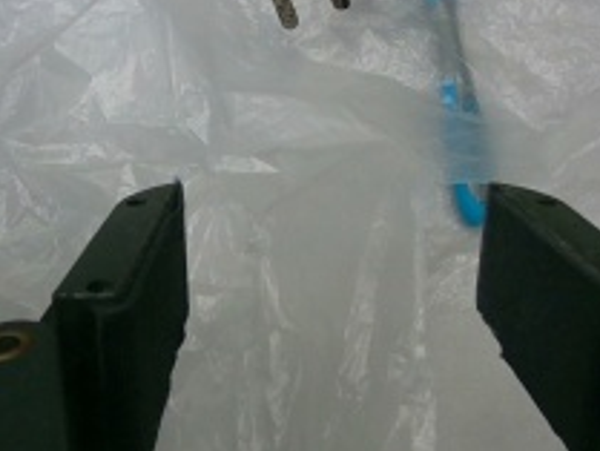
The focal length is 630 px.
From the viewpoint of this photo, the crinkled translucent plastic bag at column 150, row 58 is 0.221 m away.
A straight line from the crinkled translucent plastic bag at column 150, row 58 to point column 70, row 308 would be 0.167 m long.
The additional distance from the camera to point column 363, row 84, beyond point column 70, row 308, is 0.141 m.
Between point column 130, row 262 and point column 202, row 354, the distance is 0.108 m.
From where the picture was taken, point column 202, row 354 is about 0.182 m away.
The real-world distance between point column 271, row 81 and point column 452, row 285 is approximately 0.092 m.
